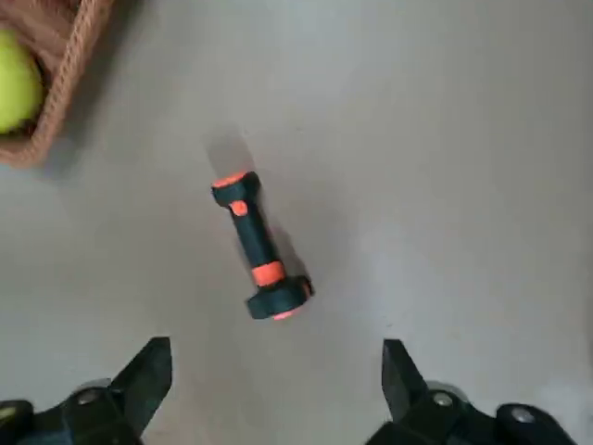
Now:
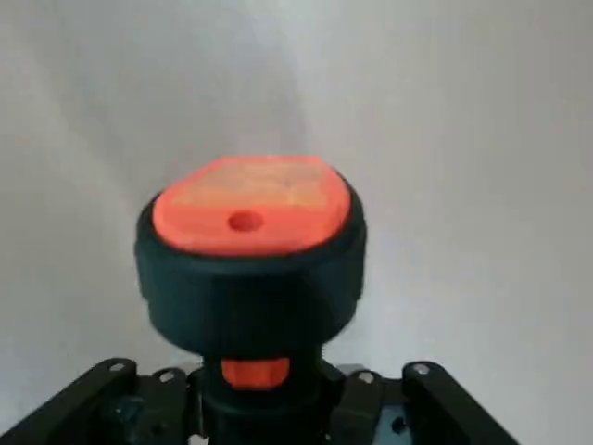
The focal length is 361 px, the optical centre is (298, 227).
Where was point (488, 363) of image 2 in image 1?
[421, 321]
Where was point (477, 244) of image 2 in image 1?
[405, 249]
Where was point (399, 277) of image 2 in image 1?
[362, 267]
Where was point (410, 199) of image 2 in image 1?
[365, 225]
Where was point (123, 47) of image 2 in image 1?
[224, 156]
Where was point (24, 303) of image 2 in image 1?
[167, 278]
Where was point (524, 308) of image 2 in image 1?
[438, 287]
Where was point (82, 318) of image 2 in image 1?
[195, 287]
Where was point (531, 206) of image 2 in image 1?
[433, 229]
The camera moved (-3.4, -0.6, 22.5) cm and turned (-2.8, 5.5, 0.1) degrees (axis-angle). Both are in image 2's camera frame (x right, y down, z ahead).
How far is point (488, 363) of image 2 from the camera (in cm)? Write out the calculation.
Match in image 1: (421, 321)
Lens distortion: small
Corrected for the turn = (421, 321) rotated by (2.8, -5.5, -0.1) degrees = (382, 300)
Parallax in x = 382 − 488 = -106 px
Pixels from centre = 382 − 298 = 84 px
Depth = (focal length × move right − pixels from centre × move ahead) / parallax = (361 × (-3.4) − 84 × 22.5) / (-106) = (-1227.4 − 1890) / (-106) = -3117.4 / (-106) = 29.4 cm
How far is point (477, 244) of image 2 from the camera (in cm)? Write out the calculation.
Match in image 1: (405, 249)
Lens distortion: small
Corrected for the turn = (405, 249) rotated by (2.8, -5.5, -0.1) degrees = (368, 231)
Parallax in x = 368 − 477 = -109 px
Pixels from centre = 368 − 298 = 70 px
Depth = (focal length × move right − pixels from centre × move ahead) / parallax = (361 × (-3.4) − 70 × 22.5) / (-109) = (-1227.4 − 1575) / (-109) = -2802.4 / (-109) = 25.7 cm
